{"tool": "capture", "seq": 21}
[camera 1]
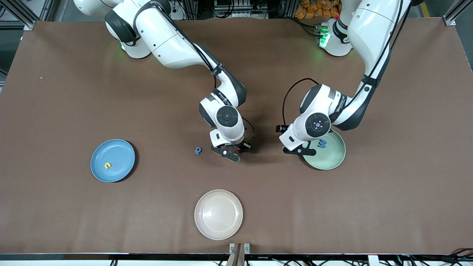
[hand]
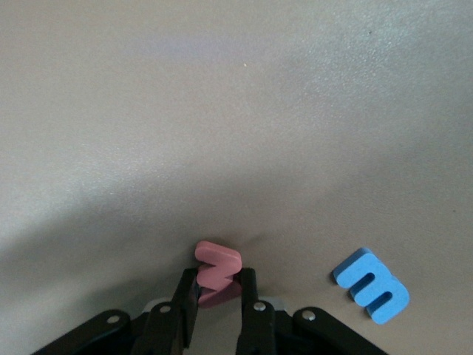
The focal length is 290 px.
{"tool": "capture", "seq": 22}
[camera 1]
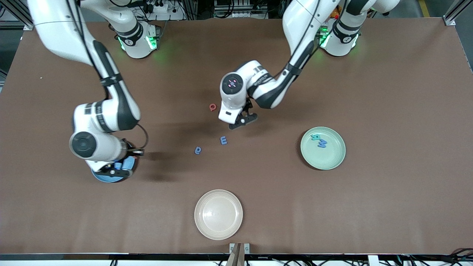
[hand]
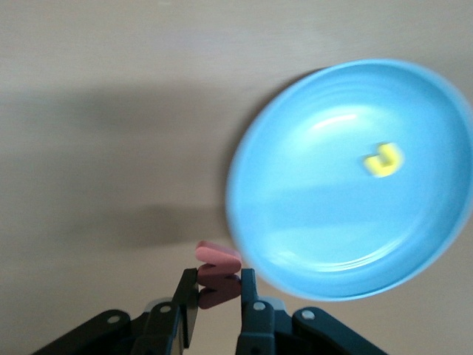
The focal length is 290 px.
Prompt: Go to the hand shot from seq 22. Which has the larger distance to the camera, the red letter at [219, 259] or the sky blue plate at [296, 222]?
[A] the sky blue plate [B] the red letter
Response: [A]

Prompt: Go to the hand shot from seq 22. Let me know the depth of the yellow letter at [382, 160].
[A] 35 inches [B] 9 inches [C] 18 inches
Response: [B]

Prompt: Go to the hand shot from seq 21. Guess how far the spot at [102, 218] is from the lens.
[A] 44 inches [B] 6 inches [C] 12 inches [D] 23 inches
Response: [B]

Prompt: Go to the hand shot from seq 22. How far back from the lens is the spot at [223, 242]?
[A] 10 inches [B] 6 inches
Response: [A]

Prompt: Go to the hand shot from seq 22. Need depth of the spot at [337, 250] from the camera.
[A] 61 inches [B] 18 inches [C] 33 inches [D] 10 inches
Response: [D]

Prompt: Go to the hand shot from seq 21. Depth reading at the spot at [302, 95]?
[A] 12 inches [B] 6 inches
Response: [B]

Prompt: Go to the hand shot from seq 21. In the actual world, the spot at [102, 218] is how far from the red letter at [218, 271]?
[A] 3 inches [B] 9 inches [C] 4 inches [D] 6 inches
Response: [A]

